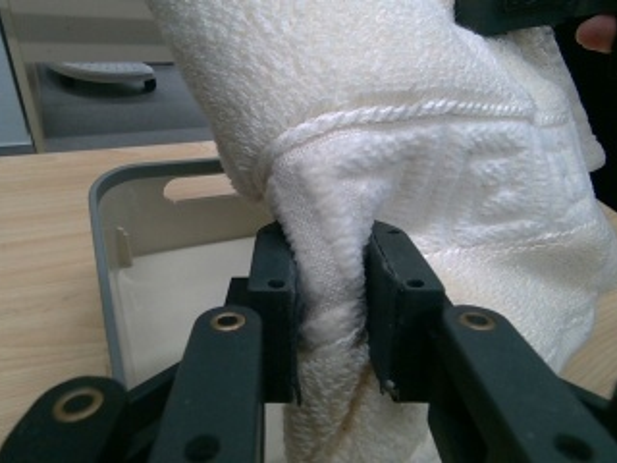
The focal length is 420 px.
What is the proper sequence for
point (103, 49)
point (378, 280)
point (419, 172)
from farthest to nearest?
1. point (103, 49)
2. point (419, 172)
3. point (378, 280)

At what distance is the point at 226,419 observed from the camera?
5.0 centimetres

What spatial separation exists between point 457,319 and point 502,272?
0.219 feet

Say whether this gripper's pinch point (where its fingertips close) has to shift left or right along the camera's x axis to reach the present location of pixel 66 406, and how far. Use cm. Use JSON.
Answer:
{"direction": "left", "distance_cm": 3.6}

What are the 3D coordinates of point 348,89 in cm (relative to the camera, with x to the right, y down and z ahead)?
(0.9, -3.2, 9.5)

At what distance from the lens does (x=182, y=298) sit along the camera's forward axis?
330mm

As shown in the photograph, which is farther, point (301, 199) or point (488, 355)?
point (301, 199)

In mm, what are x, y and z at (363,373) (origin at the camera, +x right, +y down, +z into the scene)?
(12, 31, 93)

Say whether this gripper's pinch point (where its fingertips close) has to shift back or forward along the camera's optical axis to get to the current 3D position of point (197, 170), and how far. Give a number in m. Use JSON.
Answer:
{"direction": "forward", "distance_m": 0.219}

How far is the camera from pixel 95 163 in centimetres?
44.4

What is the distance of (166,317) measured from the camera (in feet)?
1.03

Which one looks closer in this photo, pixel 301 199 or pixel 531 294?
pixel 301 199

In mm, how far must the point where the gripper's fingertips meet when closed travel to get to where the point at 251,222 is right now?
279

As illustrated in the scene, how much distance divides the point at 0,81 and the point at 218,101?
55.12 inches

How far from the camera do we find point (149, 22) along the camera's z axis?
1.26 metres

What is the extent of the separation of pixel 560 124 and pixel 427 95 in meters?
0.07

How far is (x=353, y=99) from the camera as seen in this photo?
0.10 meters

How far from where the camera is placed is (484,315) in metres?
0.07

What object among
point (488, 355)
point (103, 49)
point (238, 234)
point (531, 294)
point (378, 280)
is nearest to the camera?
point (488, 355)

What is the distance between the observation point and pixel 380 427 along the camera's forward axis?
0.304ft

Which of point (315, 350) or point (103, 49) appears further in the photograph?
point (103, 49)

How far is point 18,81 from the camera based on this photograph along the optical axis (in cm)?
116.2

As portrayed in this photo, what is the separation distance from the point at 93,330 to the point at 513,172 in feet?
0.95

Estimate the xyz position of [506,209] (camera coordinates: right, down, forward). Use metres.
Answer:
(0.059, -0.007, 0.128)

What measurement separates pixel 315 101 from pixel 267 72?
0.01 m

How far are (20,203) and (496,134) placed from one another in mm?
410

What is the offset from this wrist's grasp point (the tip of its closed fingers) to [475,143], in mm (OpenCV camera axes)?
(42, -32, 3)
